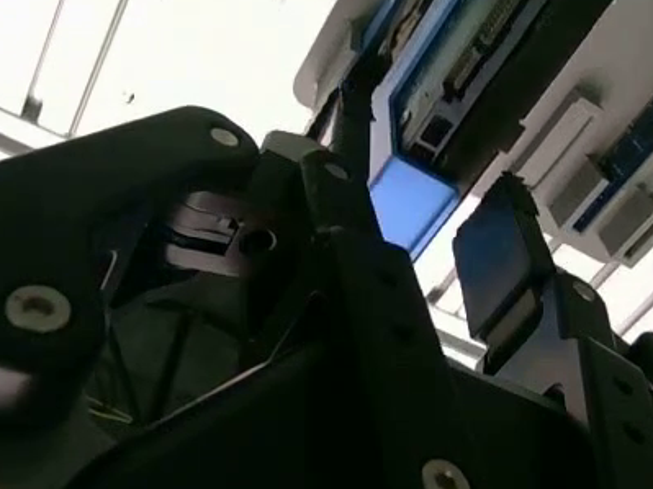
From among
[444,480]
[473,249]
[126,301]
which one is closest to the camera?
[444,480]

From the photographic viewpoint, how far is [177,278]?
0.340ft

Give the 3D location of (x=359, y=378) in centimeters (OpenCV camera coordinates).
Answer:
(0.4, 1.5, 7.4)

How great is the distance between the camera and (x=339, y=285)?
0.085 metres

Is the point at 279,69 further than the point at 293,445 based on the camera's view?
Yes

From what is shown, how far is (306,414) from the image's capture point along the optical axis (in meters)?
0.076

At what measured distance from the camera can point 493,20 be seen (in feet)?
0.486

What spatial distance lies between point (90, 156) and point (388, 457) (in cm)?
5.6

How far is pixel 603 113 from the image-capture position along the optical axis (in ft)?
0.981

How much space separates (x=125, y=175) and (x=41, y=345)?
0.103 ft

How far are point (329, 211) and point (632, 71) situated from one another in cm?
25.7

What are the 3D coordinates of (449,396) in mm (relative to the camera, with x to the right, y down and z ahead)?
(14, 17, 75)

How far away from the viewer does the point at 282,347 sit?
99 millimetres

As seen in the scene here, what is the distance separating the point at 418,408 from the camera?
71 millimetres

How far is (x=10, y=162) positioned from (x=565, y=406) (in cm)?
8.1

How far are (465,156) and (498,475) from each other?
10.3 centimetres

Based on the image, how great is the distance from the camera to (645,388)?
9.3cm

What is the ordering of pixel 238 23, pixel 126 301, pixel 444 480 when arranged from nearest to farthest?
pixel 444 480
pixel 126 301
pixel 238 23

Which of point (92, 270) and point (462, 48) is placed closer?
point (92, 270)

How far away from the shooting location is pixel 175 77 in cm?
32.1

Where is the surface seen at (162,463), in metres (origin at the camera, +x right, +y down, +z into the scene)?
(-0.015, 0.021, 0.064)

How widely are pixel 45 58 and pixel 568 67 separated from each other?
0.252m

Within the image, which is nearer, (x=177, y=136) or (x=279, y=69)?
(x=177, y=136)
